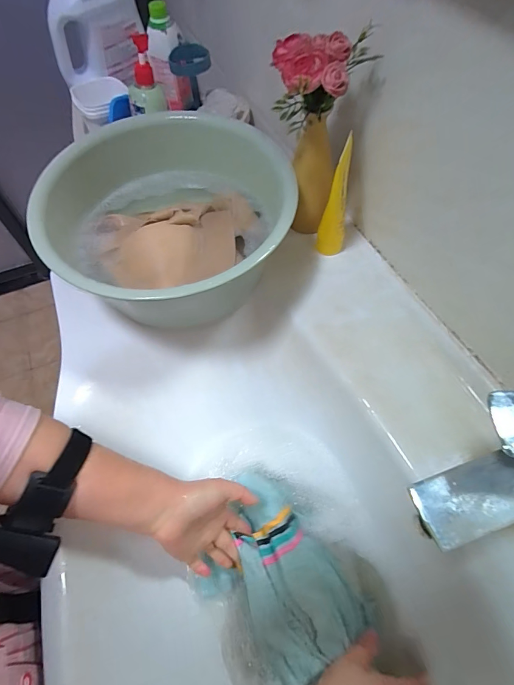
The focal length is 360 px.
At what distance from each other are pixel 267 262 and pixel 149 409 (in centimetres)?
25.1

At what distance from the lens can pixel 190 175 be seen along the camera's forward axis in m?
0.55

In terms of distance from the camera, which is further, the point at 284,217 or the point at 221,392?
the point at 221,392

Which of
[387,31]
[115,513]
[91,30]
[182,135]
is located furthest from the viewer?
[91,30]

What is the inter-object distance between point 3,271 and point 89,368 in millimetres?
1649

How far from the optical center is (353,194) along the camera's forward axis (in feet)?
1.75

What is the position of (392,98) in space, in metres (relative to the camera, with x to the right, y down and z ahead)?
(0.151, -0.271, 0.410)

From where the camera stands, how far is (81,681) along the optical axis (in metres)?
0.31

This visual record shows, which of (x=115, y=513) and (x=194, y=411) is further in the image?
(x=194, y=411)

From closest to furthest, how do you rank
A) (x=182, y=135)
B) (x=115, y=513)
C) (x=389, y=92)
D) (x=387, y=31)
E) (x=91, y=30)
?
(x=115, y=513), (x=387, y=31), (x=389, y=92), (x=182, y=135), (x=91, y=30)

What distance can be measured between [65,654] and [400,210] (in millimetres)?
581

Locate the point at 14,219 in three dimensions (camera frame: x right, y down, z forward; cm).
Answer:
(-101.2, -51.6, 150.8)

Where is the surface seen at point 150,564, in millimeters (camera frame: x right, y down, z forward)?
(-119, 248, 404)

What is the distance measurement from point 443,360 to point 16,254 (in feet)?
6.00

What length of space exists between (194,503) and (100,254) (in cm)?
33.1

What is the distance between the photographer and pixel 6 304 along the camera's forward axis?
1592mm

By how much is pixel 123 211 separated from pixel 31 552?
42.5cm

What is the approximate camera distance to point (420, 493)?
0.24 m

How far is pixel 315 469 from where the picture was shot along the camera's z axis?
48.6 centimetres

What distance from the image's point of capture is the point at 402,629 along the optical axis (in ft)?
1.28

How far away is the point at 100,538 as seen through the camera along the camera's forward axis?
378mm

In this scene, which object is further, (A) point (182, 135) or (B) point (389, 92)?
(A) point (182, 135)

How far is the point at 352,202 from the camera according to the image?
0.54 metres
